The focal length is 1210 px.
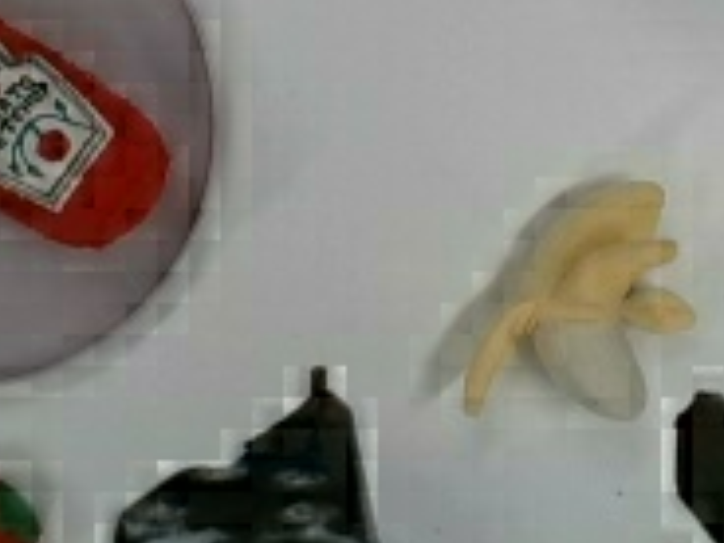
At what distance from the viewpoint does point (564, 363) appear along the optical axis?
58.6 centimetres

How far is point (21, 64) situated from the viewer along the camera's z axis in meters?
0.515

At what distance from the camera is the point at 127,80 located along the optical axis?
22.43 inches

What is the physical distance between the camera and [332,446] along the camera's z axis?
0.143m

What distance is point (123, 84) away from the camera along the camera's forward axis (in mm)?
569

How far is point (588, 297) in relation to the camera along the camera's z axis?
0.581 meters

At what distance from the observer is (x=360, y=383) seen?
583 mm

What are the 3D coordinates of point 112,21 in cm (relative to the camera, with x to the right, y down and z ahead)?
(-11.9, -11.9, 57.0)

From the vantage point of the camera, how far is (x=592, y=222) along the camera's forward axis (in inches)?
22.91

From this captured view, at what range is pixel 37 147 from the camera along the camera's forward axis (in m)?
0.510
